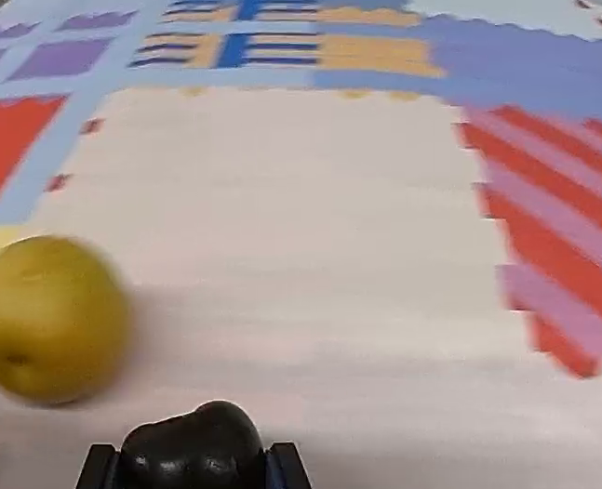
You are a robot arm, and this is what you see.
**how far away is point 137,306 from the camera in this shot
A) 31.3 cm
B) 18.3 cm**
B) 18.3 cm

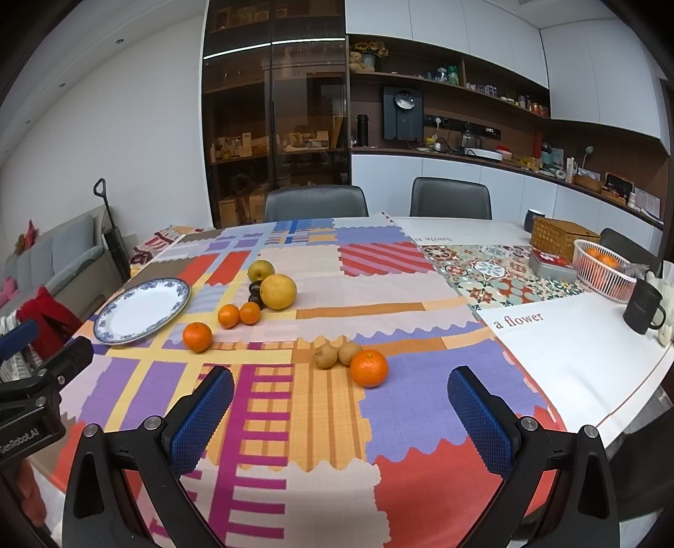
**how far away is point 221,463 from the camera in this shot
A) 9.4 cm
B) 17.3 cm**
B) 17.3 cm

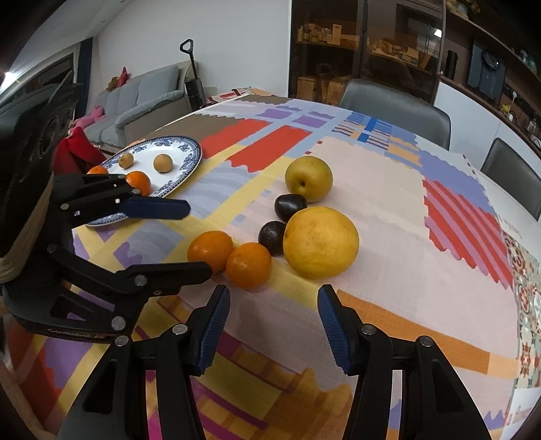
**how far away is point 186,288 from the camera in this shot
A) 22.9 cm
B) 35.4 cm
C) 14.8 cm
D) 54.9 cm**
C) 14.8 cm

